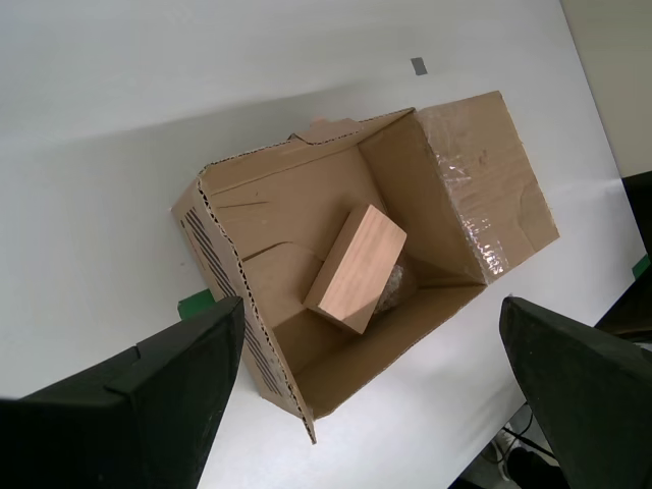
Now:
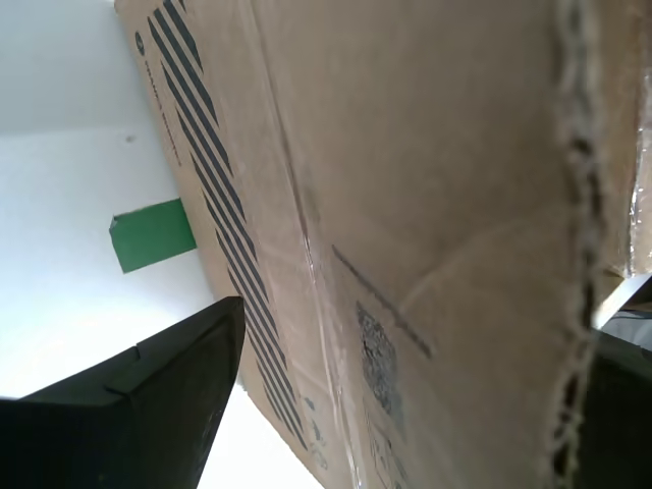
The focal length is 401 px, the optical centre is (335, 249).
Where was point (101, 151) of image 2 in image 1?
[170, 272]
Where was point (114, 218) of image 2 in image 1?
[179, 302]
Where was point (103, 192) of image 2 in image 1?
[173, 290]
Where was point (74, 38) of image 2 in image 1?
[156, 227]
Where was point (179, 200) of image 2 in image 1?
[208, 289]
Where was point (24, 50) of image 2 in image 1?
[139, 237]
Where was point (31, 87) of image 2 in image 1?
[142, 251]
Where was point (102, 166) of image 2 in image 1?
[171, 278]
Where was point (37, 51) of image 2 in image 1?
[143, 236]
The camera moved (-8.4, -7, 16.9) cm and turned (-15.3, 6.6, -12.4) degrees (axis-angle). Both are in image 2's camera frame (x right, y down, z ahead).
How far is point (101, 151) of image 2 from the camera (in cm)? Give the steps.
Match in image 1: (170, 272)
Lens distortion: small
With the camera's turn undone = (170, 272) rotated by (15.3, -6.6, 12.4) degrees = (117, 117)
Disparity in y = 117 - 151 = -34 px
Pixels from centre = 117 - 249 = -132 px
Depth = (focal length * move down - pixels from centre * move ahead) / disparity = (401 * (-7) - (-132) * 16.9) / (-34) = (-2807 - (-2230.8)) / (-34) = -576.2 / (-34) = 16.9 cm
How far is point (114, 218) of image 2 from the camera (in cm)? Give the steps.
Match in image 1: (179, 302)
Lens distortion: small
With the camera's turn undone = (179, 302) rotated by (15.3, -6.6, 12.4) degrees = (124, 152)
Disparity in y = 152 - 218 = -66 px
Pixels from centre = 152 - 249 = -97 px
Depth = (focal length * move down - pixels from centre * move ahead) / disparity = (401 * (-7) - (-97) * 16.9) / (-66) = (-2807 - (-1639.3)) / (-66) = -1167.7 / (-66) = 17.7 cm
